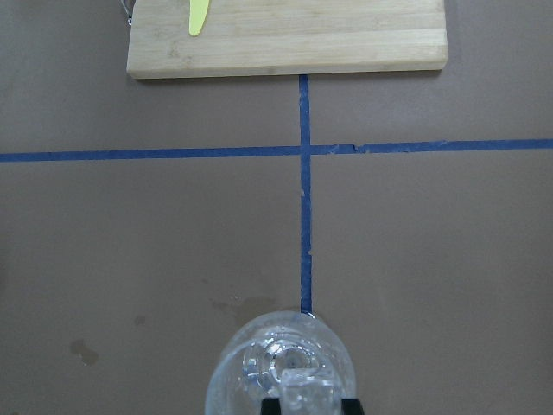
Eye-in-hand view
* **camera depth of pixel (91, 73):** 45 centimetres
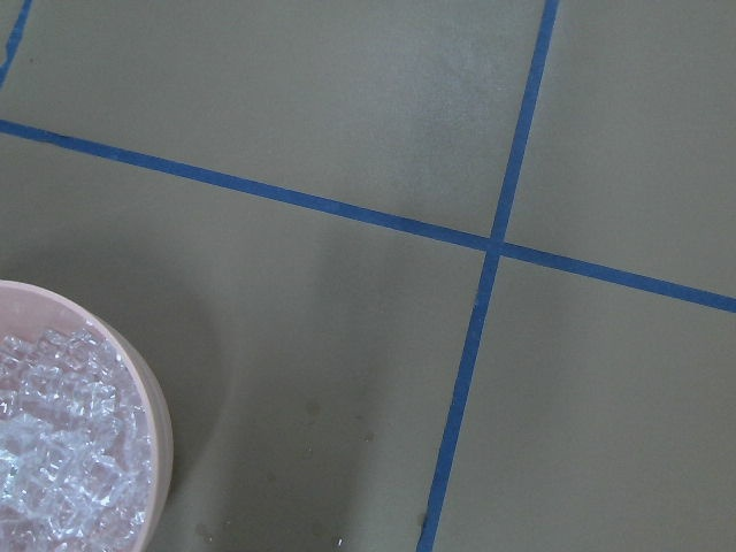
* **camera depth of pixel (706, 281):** 37 centimetres
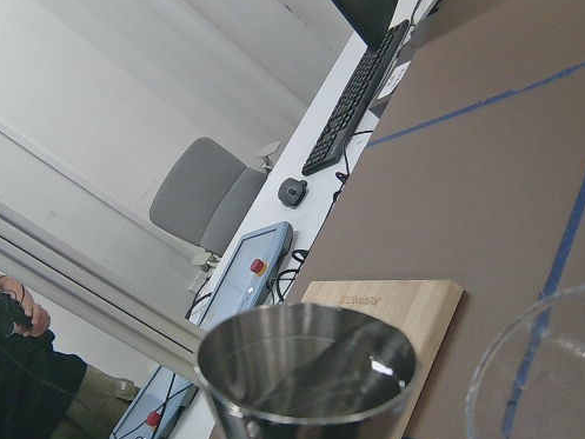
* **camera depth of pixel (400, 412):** 18 centimetres
